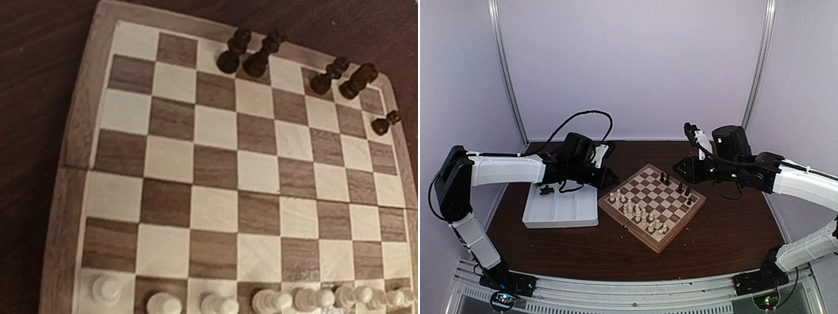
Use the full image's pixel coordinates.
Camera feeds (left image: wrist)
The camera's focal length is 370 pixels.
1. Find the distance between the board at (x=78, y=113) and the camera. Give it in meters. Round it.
0.22 meters
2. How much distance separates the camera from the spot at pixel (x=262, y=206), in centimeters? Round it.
24 centimeters
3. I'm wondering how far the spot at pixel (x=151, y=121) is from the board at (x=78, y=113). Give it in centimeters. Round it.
5 centimeters
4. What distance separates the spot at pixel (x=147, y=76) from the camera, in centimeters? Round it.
25 centimeters
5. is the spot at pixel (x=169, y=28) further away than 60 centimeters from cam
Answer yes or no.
No
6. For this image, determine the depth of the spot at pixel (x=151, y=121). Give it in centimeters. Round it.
23 centimeters
